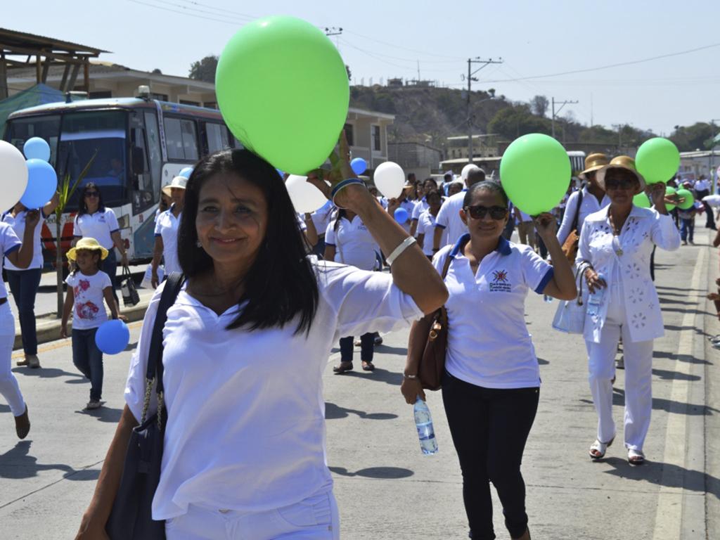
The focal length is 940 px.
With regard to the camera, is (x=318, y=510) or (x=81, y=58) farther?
(x=81, y=58)

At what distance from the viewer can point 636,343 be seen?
605cm

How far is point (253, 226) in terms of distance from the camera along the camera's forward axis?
2619 millimetres

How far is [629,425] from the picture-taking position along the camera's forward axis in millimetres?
6176

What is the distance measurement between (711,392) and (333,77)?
22.3 feet

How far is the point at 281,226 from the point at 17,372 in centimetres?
785

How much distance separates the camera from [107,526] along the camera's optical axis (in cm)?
262

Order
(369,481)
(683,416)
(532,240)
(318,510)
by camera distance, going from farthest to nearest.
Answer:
(532,240)
(683,416)
(369,481)
(318,510)

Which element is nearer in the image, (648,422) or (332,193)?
(332,193)

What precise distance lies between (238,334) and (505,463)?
210 centimetres

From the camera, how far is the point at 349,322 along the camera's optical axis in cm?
262

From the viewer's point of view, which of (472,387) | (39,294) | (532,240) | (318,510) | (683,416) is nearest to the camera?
(318,510)

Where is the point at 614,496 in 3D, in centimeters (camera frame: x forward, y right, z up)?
(552, 149, -133)

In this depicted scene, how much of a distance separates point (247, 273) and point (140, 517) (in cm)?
73

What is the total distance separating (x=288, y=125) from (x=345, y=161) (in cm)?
22

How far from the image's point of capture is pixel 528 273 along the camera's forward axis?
14.8ft

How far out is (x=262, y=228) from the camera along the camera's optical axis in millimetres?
2646

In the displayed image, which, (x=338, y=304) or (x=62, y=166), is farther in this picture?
(x=62, y=166)

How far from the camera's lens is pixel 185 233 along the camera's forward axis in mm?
2799

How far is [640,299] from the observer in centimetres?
603

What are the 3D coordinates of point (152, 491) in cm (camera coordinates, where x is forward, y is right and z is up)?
(256, -56, -60)

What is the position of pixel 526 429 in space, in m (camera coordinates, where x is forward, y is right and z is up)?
(4.32, 0.76, -0.73)

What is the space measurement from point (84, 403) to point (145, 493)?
6004mm
